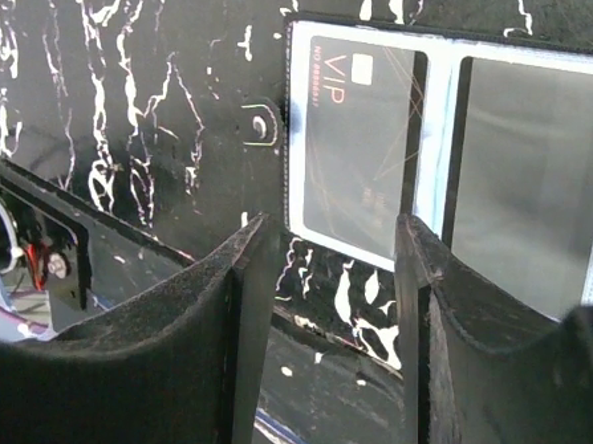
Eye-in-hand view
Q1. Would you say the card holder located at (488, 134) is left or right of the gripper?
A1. Right, no doubt.

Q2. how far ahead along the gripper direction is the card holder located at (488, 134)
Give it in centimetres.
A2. Roughly 5.1 cm.

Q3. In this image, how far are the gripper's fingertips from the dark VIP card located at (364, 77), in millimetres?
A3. The gap is 89 mm.

